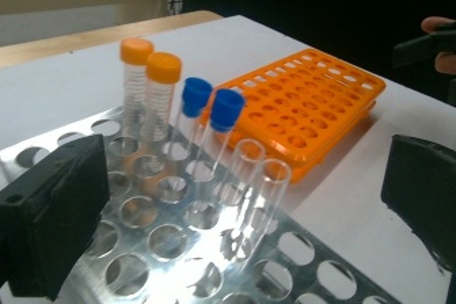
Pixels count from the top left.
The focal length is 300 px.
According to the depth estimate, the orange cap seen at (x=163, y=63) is 7 in from the camera.
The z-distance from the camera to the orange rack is 13 in.
